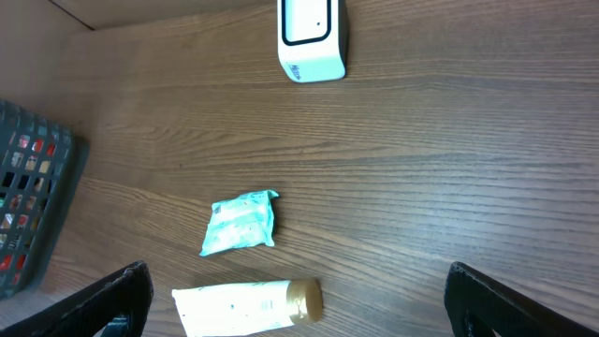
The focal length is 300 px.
[INFO] the point at (x=486, y=112) depth from viewpoint: 35 cm
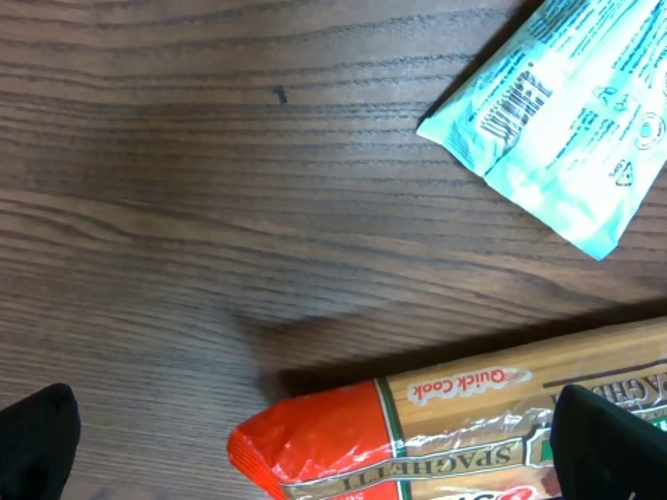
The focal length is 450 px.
[INFO] the point at (x=298, y=414) depth from viewpoint: 19 cm
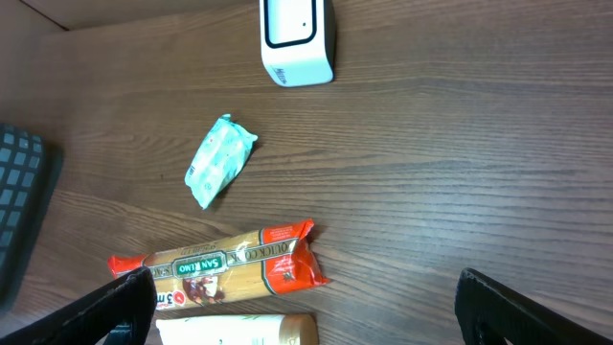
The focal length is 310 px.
[INFO] the point at (x=529, y=327) depth from viewpoint: 6 cm
